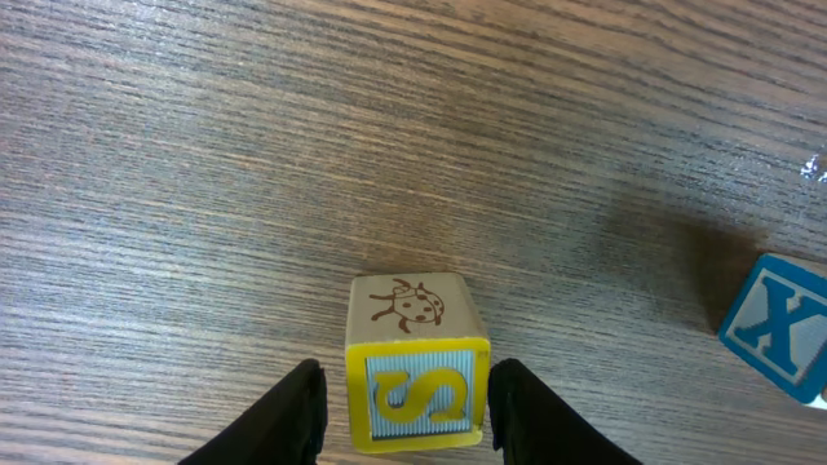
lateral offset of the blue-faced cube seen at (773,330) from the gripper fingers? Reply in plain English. For the blue-faced cube seen at (773,330): 9.8 centimeters right.
